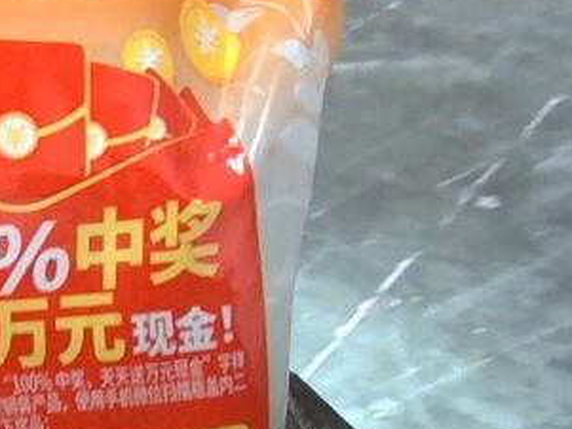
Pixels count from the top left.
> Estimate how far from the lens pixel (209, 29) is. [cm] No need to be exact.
10 centimetres.
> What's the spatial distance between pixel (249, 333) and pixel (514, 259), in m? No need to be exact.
0.28 metres.
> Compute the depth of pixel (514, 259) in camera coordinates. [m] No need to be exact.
0.36 metres.
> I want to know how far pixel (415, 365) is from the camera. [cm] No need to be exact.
34 centimetres.
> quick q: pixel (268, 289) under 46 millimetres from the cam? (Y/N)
N.
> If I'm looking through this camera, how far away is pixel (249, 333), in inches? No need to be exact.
4 inches.
